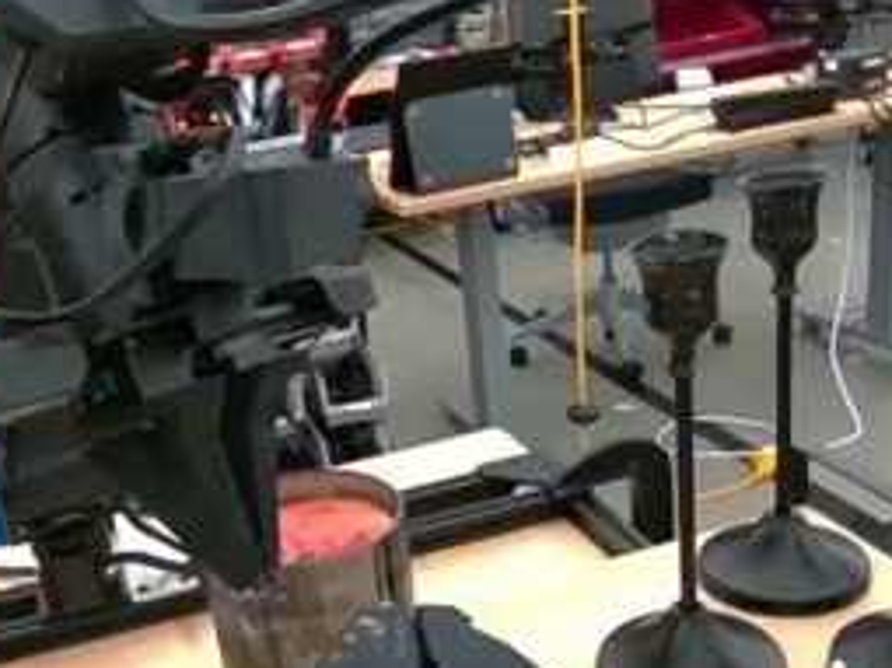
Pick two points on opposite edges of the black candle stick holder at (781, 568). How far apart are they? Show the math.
Real size: about 17.3 cm
Edge pixels: (785, 169), (785, 613)
Size in pixels = 613 - 169 = 444 px
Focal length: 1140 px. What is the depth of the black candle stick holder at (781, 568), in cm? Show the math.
Distance from the camera = focal length * real size / size in pixels = 1140 * 17.3 / 444 = 44.4 cm
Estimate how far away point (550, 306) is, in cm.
370.4
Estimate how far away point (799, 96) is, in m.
2.608
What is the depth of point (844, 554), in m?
0.472
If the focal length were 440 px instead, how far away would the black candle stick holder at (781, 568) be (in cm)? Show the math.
Distance from the camera = focal length * real size / size in pixels = 440 * 17.3 / 444 = 17.1 cm
